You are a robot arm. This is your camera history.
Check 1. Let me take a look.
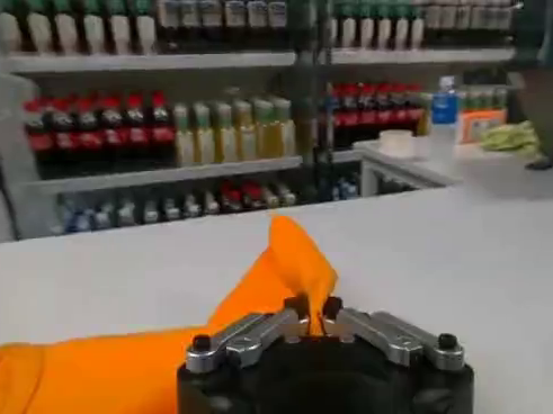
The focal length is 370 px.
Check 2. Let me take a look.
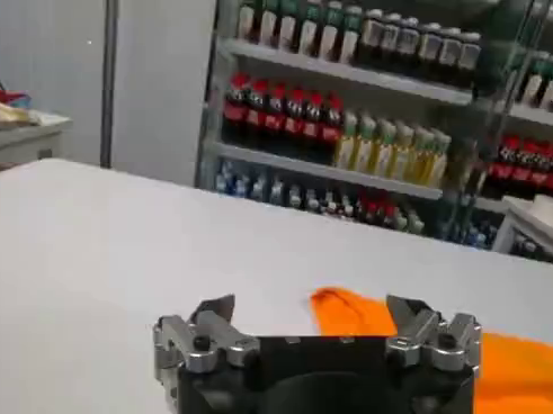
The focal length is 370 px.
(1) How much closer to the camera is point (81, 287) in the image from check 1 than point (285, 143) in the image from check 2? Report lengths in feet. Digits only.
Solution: 3.3
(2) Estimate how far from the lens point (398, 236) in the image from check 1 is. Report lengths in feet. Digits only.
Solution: 1.7
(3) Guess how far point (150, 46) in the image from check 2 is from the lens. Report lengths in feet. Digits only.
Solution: 6.2
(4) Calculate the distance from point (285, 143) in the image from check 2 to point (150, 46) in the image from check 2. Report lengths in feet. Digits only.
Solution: 3.2
